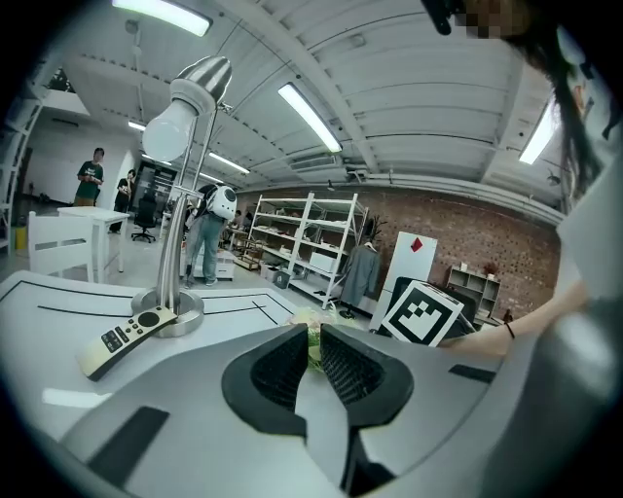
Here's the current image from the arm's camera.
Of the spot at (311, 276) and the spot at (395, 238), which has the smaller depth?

the spot at (395, 238)

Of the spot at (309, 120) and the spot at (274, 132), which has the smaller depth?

the spot at (309, 120)

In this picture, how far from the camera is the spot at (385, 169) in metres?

2.57m

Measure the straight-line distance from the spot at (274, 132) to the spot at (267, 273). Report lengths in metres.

2.85m

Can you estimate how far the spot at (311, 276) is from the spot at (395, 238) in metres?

1.90m

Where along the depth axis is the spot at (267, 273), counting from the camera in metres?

2.95m

